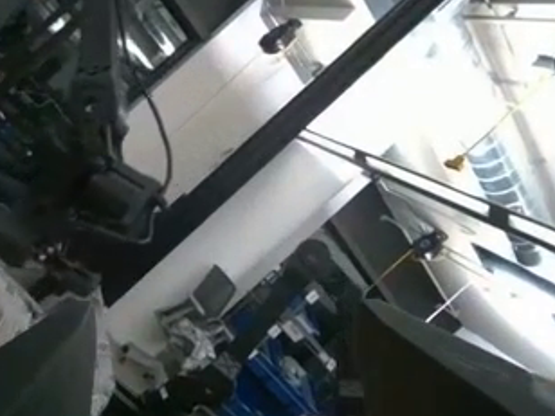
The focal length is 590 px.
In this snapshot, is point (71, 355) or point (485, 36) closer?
point (71, 355)

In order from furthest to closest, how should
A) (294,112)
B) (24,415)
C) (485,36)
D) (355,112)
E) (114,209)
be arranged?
(355,112) → (485,36) → (294,112) → (114,209) → (24,415)

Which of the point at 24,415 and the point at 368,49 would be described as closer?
the point at 24,415

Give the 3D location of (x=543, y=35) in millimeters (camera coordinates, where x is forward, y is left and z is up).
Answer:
(3050, -1249, 825)

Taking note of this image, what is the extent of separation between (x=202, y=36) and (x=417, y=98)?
6.297ft

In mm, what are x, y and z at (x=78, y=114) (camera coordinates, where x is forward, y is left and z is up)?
(600, 212, 100)

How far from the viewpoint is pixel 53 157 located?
0.599 metres

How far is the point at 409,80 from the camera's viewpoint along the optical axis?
3797 millimetres

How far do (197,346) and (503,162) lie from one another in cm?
256.1

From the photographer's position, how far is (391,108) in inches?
153.11

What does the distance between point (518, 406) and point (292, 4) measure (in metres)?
4.873

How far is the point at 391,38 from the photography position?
0.854 m

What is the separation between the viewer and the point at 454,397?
79 mm

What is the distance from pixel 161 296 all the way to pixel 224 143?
1362 mm

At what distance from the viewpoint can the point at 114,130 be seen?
0.603m

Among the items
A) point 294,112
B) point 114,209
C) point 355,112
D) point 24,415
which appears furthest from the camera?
point 355,112

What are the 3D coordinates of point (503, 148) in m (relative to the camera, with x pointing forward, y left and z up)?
(3.596, -1.268, 0.336)

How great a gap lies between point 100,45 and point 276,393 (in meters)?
4.826

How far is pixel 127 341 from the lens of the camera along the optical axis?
4.606m

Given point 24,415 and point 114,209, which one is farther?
point 114,209

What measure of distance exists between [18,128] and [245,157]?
1.886 meters

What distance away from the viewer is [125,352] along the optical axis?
4.603 meters

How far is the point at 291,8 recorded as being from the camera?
184.63 inches
